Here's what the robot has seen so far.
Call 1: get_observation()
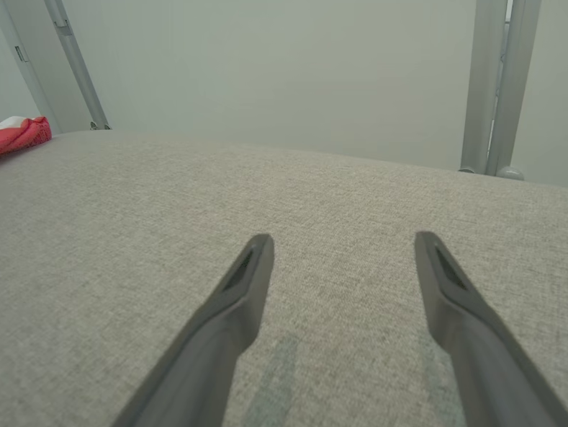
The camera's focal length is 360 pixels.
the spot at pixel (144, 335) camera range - 5.4 inches.
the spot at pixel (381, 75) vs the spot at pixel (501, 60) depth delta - 3.9 inches.
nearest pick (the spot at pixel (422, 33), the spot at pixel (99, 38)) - The spot at pixel (422, 33).
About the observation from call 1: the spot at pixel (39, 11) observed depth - 36.1 inches.
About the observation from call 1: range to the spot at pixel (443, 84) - 19.0 inches.
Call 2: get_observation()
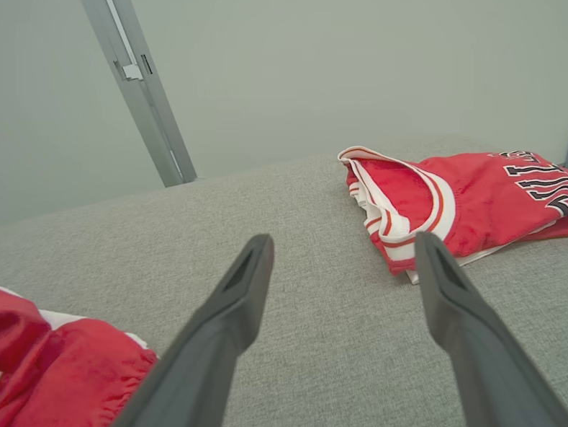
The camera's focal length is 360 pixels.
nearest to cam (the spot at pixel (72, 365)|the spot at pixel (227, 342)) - The spot at pixel (227, 342).
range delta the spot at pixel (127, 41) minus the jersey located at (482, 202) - 16.4 inches.
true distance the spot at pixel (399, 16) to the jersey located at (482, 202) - 21.9 inches.
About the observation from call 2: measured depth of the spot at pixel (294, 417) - 7.4 inches.
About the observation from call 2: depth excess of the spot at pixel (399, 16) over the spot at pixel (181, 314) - 15.9 inches.
